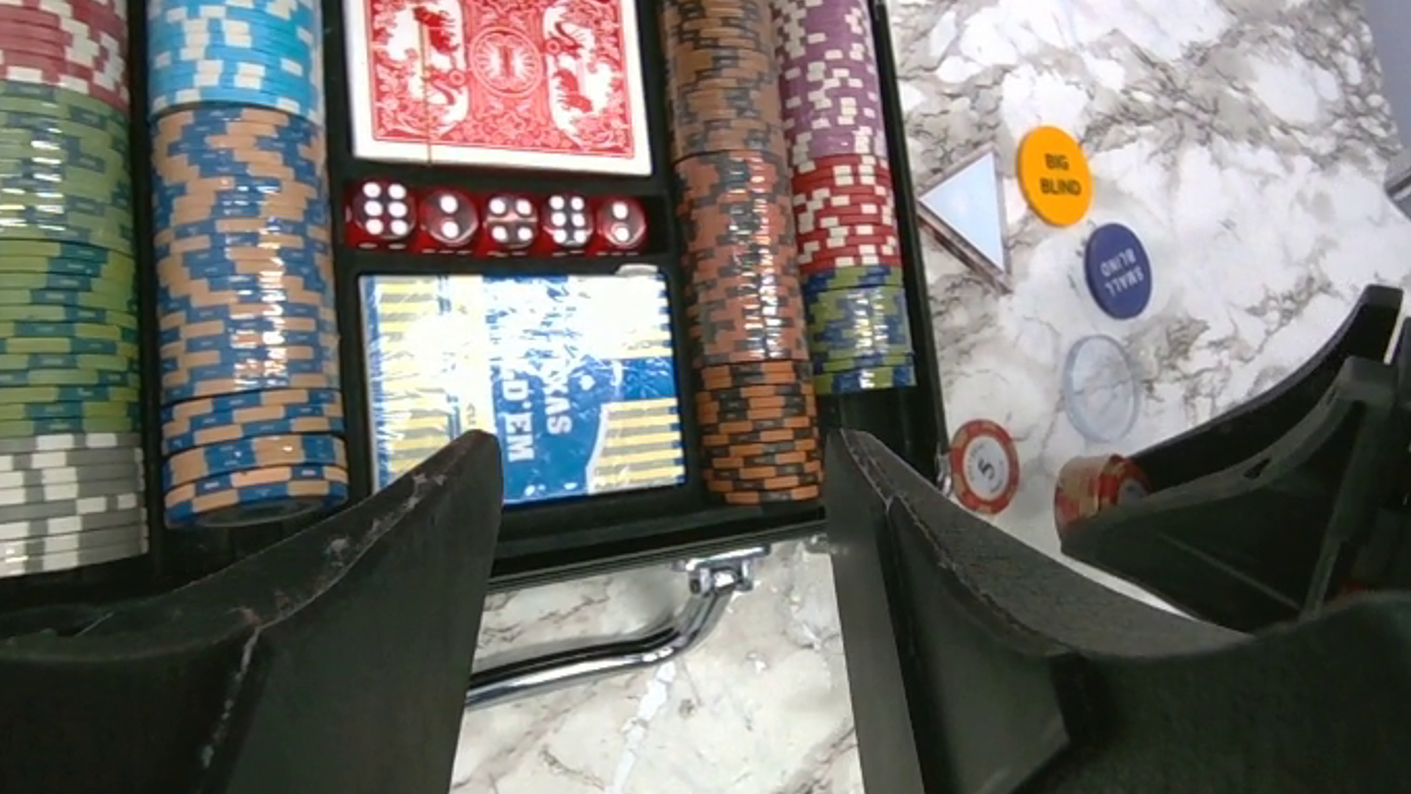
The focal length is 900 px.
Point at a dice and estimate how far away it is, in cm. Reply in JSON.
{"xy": [382, 204], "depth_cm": 23.9}
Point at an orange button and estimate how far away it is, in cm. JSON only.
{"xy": [1053, 162], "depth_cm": 42.6}
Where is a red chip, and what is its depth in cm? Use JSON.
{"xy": [985, 461], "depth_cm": 37.6}
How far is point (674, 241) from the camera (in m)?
0.288
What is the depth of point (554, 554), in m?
0.241
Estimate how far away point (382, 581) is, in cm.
9.1
